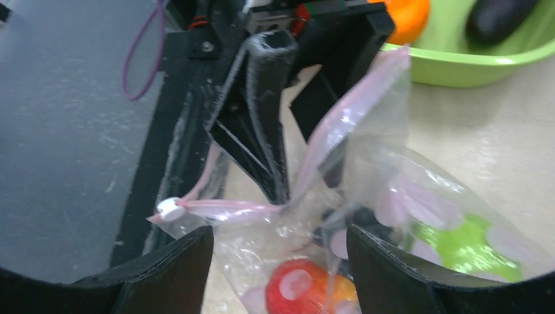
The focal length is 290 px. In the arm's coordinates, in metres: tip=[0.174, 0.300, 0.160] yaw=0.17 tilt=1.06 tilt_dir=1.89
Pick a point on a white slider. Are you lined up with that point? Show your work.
White slider: pixel (170, 210)
Going straight down, the gripper lands at: (317, 240)
Offset right in the picture ≈ -0.079 m
Offset up in the picture ≈ 0.016 m
Picture right, in the arm's axes = (cos(yaw), sin(yaw)) = (cos(0.17), sin(0.17)) = (0.986, 0.169)
Picture up, in the arm's axes = (-sin(yaw), cos(yaw)) = (-0.169, 0.986)
Move = offset right · picture right + offset up · picture up = -0.079 · (0.986, 0.169) + 0.016 · (-0.169, 0.986) = (-0.081, 0.002) m
New position = tip + move = (0.174, 0.300) + (-0.081, 0.002) = (0.093, 0.302) m
Distance to move = √((-0.081)² + 0.002²) = 0.081 m
Lined up (within 0.02 m)? 0.081 ≥ 0.02, so no
